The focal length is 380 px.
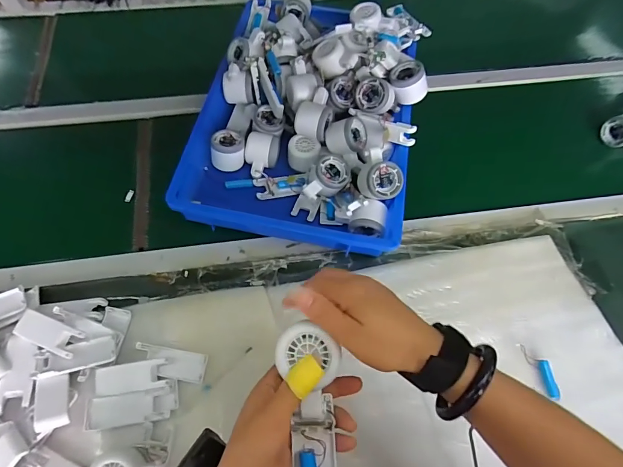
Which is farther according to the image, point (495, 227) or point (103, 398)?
point (495, 227)

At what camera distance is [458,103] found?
1.08m

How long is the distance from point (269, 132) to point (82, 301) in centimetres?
41.3

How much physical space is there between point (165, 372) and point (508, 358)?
485mm

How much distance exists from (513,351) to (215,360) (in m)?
0.43

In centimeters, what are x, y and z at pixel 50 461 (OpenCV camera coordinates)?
(-32.3, 28.2, 45.9)

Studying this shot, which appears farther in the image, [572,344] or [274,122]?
[274,122]

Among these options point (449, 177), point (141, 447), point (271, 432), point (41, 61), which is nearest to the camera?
point (271, 432)

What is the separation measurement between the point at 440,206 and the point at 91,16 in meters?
1.05

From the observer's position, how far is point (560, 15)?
1.28 metres

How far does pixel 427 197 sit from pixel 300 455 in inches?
39.77

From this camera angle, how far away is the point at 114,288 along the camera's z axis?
0.58 m

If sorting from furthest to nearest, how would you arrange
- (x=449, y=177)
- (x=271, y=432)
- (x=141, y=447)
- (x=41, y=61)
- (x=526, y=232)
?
(x=449, y=177) → (x=41, y=61) → (x=526, y=232) → (x=141, y=447) → (x=271, y=432)

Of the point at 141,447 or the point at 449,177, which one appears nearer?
the point at 141,447

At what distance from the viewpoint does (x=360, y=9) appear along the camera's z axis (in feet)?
2.38

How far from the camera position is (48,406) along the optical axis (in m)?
0.47

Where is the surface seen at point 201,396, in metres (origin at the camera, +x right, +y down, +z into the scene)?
(-0.148, 0.220, 0.510)

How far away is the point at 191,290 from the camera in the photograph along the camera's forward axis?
59.4cm

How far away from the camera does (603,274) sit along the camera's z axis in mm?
656

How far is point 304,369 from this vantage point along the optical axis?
308mm

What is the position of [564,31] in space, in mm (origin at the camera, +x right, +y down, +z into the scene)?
(866, -693, 1357)

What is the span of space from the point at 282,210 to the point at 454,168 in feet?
2.25

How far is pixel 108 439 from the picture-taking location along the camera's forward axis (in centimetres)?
49.1
